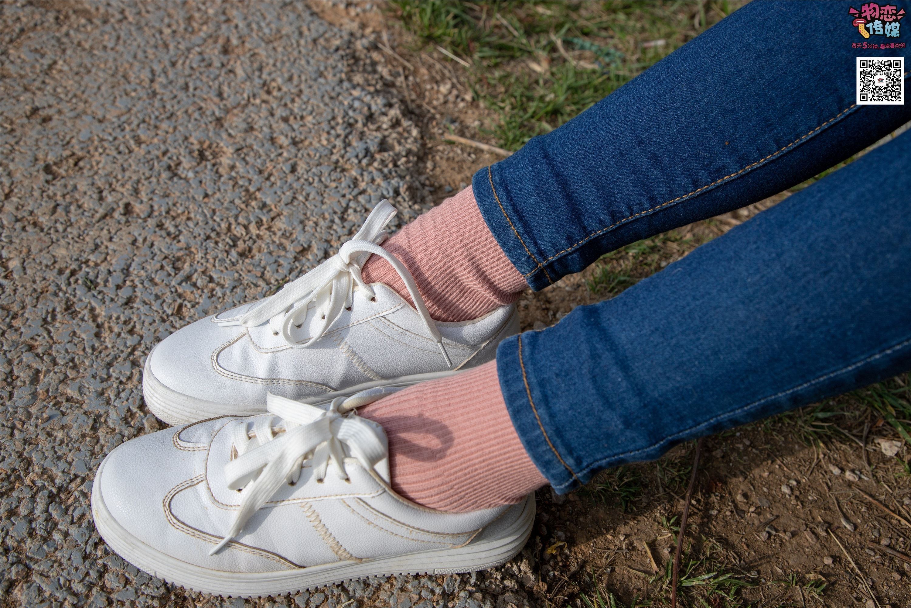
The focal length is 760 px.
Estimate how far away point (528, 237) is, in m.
0.472
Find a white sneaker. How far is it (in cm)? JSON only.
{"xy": [285, 505], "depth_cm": 44.5}
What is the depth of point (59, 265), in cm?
62.0
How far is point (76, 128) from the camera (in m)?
0.708
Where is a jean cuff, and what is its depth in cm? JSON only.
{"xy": [531, 416], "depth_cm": 38.7}
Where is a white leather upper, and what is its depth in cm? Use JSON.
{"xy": [284, 526], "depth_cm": 44.9}
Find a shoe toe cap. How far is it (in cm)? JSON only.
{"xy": [197, 363], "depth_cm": 51.2}
